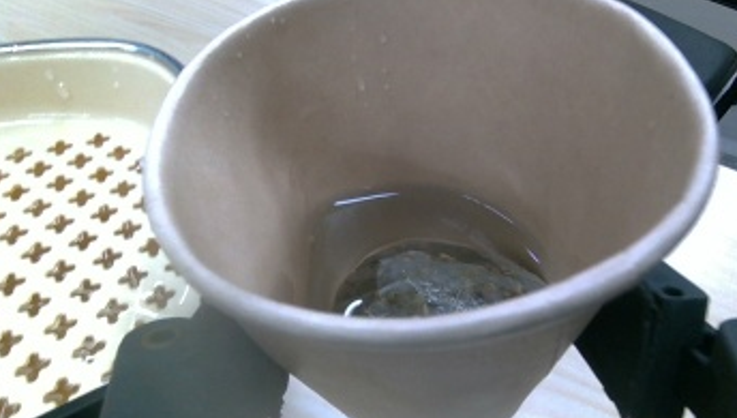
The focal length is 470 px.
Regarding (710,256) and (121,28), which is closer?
(710,256)

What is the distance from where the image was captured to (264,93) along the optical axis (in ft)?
0.29

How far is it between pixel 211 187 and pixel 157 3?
0.46 m

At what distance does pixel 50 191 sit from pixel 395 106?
0.405 feet

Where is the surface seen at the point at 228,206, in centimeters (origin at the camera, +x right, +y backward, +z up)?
(-2.4, -8.1, 0.0)

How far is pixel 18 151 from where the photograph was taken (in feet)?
0.56

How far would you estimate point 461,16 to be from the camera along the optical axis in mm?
89

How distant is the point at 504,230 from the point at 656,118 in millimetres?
62

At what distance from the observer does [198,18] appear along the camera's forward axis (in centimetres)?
44.2

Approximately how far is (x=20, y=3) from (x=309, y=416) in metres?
0.46

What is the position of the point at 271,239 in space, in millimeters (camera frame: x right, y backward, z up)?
(-20, -95, -6)

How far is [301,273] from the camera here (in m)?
0.12

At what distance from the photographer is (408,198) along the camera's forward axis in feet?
0.43

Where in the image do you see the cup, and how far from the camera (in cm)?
(440, 187), 12.8 cm

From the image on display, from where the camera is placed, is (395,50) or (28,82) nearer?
(395,50)

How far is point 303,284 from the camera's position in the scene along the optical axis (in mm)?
118

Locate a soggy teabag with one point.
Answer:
(423, 281)

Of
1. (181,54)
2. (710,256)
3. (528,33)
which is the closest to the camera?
(528,33)

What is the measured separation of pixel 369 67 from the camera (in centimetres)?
9.7
